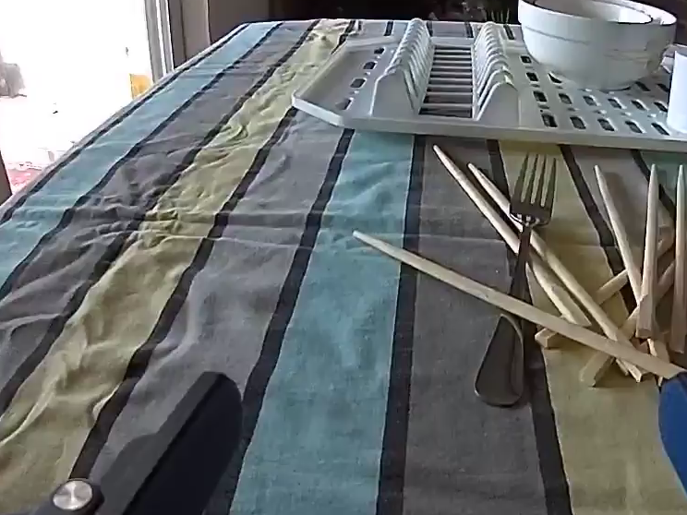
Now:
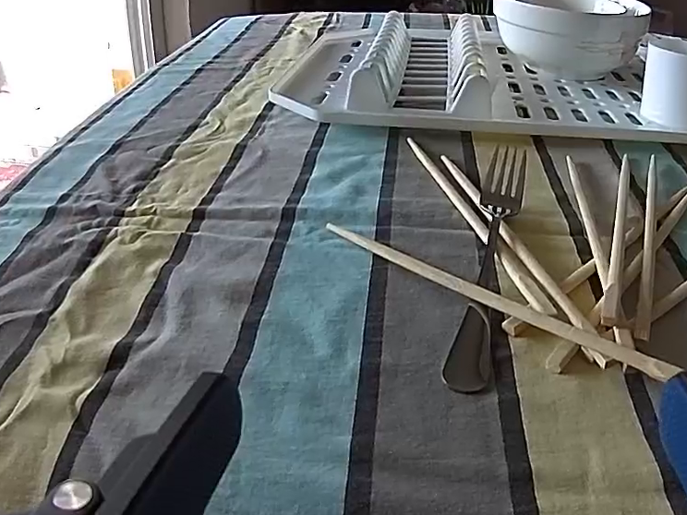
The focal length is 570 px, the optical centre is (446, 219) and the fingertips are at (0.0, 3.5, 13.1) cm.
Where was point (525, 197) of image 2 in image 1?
[555, 207]
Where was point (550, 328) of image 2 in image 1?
[584, 339]
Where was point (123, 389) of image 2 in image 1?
[142, 398]
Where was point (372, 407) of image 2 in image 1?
[403, 420]
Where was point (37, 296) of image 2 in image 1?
[53, 300]
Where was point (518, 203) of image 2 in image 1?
[548, 212]
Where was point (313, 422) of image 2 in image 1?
[342, 435]
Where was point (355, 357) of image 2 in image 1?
[384, 369]
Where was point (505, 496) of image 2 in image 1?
[541, 512]
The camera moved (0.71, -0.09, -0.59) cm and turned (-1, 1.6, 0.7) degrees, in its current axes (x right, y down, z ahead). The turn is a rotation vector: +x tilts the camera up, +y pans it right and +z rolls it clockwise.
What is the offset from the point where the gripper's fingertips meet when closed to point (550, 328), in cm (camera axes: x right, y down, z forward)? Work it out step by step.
Match in image 1: (584, 339)
Lens distortion: too large to triangulate
Depth ≈ 22.0 cm
Right of the camera = (x - centre x) × depth / focal length = (550 - 446) × 22.0 / 570 = 4.0 cm
Down from the camera = (y - centre y) × depth / focal length = (328 - 219) × 22.0 / 570 = 4.2 cm
From the fingertips = (right, down, depth) - fingertips = (4.0, 4.2, 22.0) - (0.0, 3.5, 13.1) = (4.0, 0.7, 8.9) cm
If I closed now, would that point be between the fingertips? no
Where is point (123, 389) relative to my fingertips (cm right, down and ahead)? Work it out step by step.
Match in image 1: (142, 398)
Lens distortion: too large to triangulate
Depth ≈ 18.4 cm
Right of the camera ≈ -12.3 cm
Down from the camera ≈ 6.5 cm
From the fingertips = (right, down, depth) - fingertips = (-12.3, 6.5, 18.4) - (0.0, 3.5, 13.1) = (-12.3, 3.0, 5.3) cm
If I closed now, would that point be between the fingertips? no
